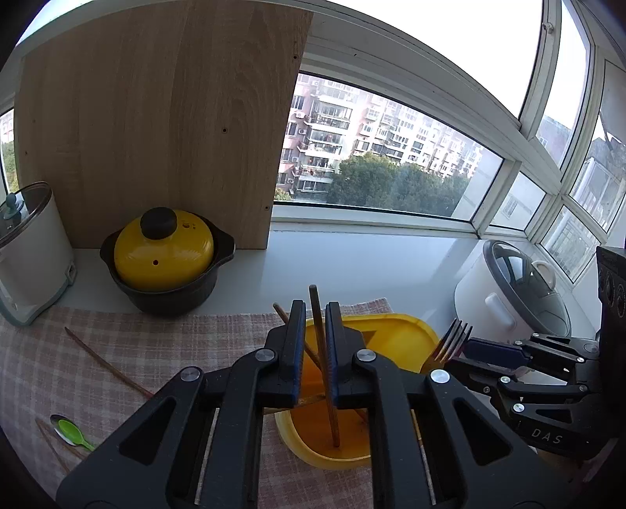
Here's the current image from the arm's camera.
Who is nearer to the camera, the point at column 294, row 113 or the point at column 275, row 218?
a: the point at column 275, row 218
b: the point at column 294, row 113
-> b
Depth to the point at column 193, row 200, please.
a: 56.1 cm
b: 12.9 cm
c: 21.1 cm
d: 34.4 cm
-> d
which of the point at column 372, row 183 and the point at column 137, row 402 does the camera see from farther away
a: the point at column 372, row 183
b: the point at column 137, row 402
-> a
